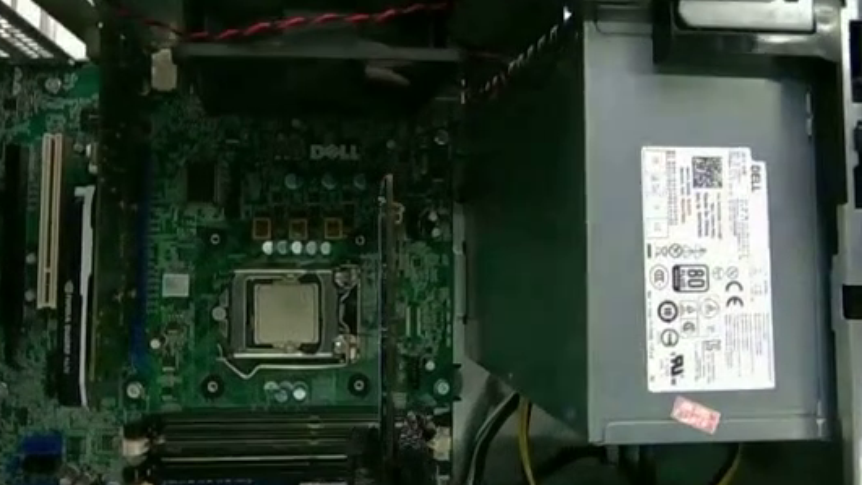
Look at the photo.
the white printed sticker at <703, 195> size along longest axis: 3.0 inches
camera-to-white printed sticker at <703, 195> distance: 8.1 inches
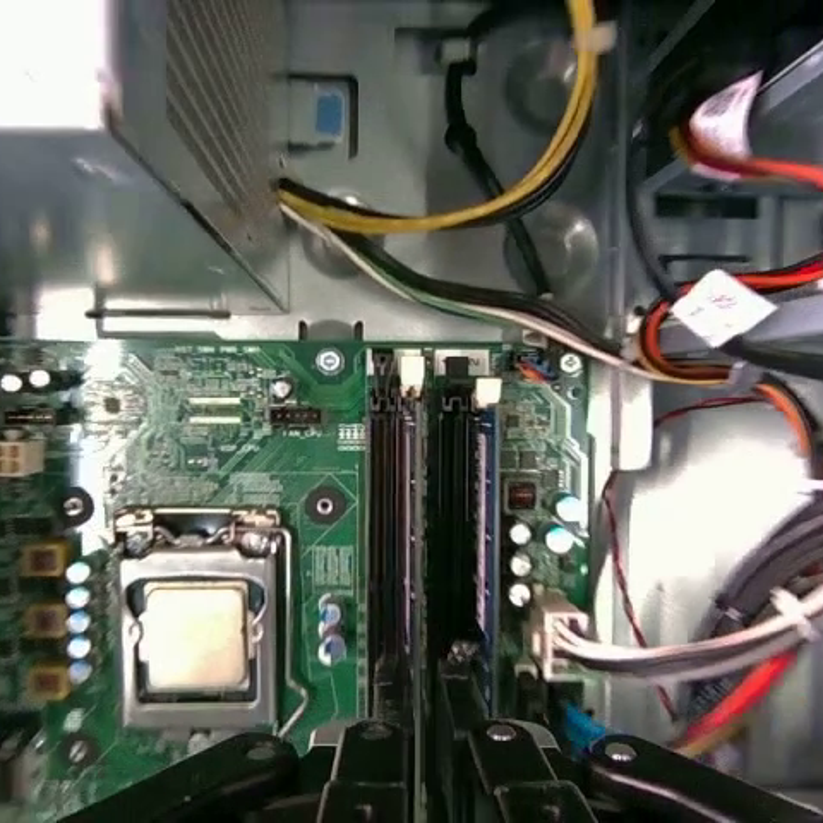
the CPU socket size along longest axis: 2.6 inches
camera-to-motherboard distance: 7.9 inches
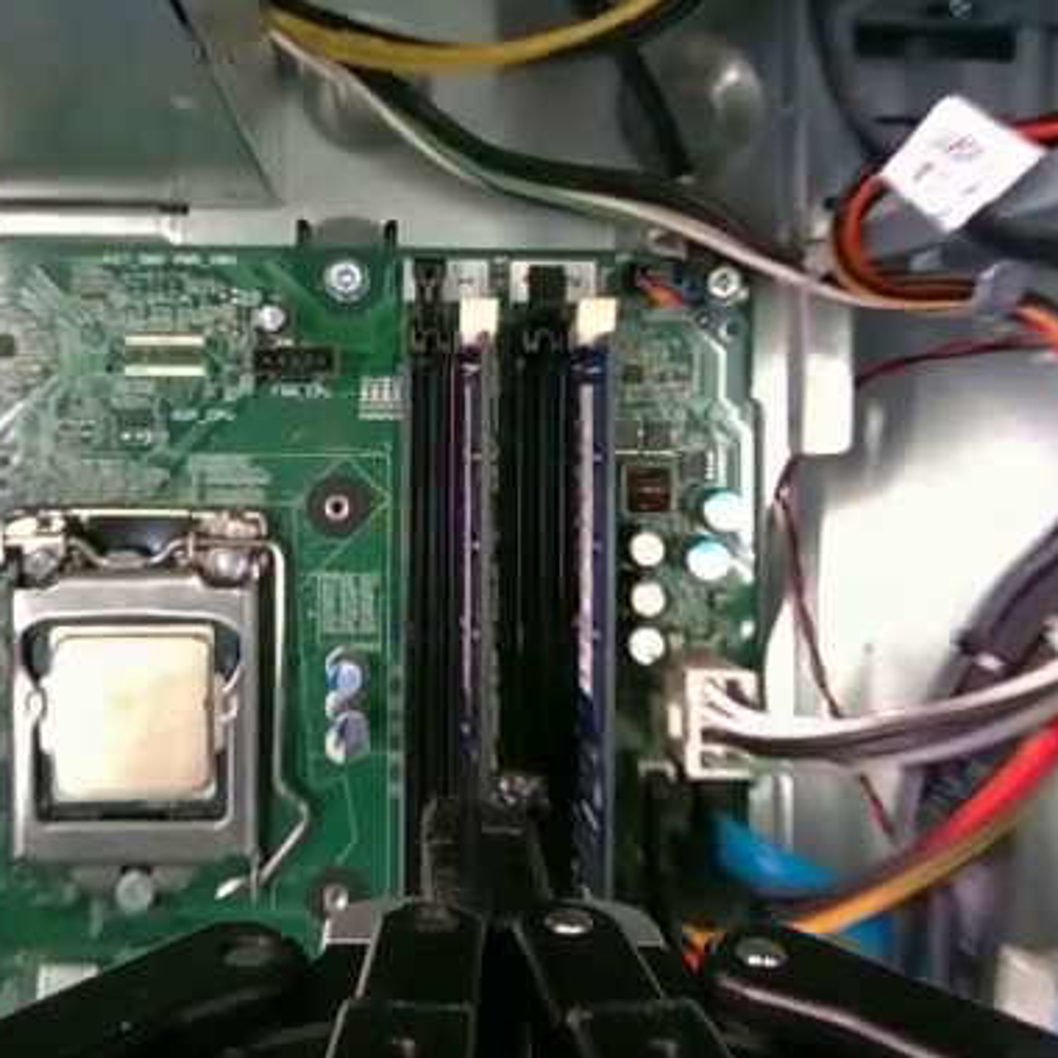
camera-to-motherboard distance: 8.0 inches
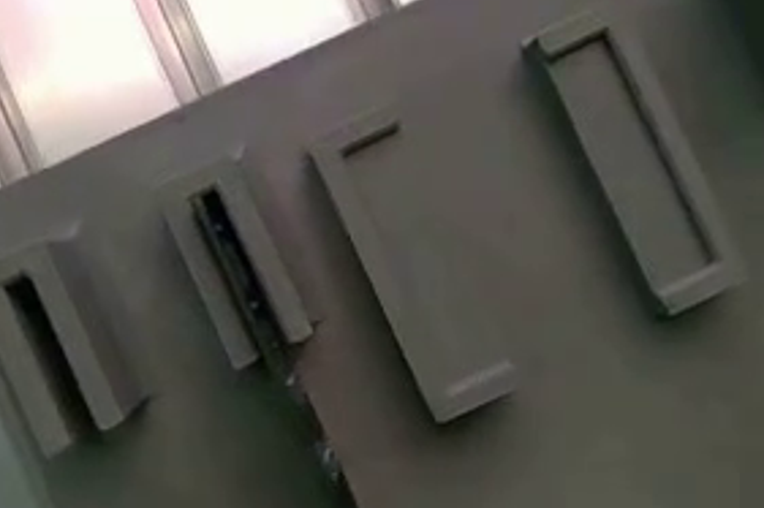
camera-to-grey holder block at <596, 71> distance: 8.0 inches
